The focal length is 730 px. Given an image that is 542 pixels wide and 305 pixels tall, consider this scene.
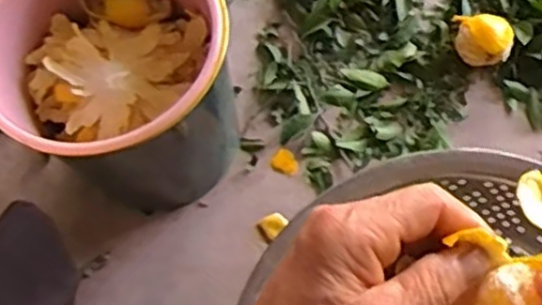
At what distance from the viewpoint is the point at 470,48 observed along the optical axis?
2.730 feet

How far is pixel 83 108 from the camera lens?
0.717 m

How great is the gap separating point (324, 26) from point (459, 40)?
0.167 metres

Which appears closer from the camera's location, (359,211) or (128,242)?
(359,211)

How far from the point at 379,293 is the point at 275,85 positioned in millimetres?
612

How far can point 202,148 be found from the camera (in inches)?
29.00

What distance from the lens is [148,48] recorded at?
73.0 centimetres

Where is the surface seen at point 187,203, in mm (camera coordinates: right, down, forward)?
(-91, 56, 841)

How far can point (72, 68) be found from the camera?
29.32 inches

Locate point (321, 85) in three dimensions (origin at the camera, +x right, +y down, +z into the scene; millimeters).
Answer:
(62, -81, 875)

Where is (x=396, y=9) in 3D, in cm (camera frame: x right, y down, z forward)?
(15.8, -18.0, 89.8)

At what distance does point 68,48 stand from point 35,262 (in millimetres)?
373

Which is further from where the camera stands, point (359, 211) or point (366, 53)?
point (366, 53)

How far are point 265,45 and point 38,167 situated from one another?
0.979 ft

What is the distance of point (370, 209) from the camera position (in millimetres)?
287

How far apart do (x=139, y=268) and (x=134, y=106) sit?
0.217 meters

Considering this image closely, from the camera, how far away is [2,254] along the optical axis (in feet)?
1.310

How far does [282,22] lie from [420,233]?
662 mm

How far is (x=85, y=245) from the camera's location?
2.781 ft

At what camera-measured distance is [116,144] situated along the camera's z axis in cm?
62.9
